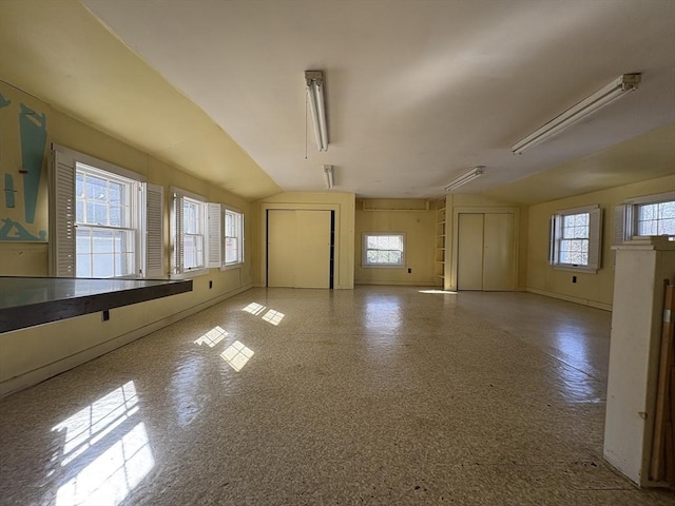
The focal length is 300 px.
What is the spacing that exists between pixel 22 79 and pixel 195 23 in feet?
5.00

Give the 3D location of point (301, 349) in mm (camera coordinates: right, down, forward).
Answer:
(-424, 1124, 3520)

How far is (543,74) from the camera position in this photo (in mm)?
2531

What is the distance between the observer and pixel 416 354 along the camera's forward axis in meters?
3.36

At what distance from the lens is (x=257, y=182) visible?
6.67 m

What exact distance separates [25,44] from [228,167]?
321cm

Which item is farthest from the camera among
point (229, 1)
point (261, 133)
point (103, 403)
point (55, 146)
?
point (261, 133)

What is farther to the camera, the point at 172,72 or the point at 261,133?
the point at 261,133

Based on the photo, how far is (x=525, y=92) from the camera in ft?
9.27

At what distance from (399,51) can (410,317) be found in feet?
13.0

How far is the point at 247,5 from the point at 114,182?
281 centimetres

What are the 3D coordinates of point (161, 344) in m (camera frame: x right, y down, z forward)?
(-2.11, 1.10, 3.63)

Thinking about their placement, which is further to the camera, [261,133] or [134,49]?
[261,133]

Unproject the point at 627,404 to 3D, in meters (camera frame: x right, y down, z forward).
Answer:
(1.52, 0.79, 1.58)

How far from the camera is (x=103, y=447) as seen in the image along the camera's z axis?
177cm

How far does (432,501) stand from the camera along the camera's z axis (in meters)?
1.42

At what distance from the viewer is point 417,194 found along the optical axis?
28.0ft

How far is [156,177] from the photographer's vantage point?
4.22m

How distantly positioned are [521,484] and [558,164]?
5.52 m

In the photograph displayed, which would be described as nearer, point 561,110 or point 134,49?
point 134,49

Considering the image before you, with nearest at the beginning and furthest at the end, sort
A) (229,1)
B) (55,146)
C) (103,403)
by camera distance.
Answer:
(229,1) < (103,403) < (55,146)

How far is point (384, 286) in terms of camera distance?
921 cm

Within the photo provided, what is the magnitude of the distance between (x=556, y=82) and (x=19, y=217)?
464 cm
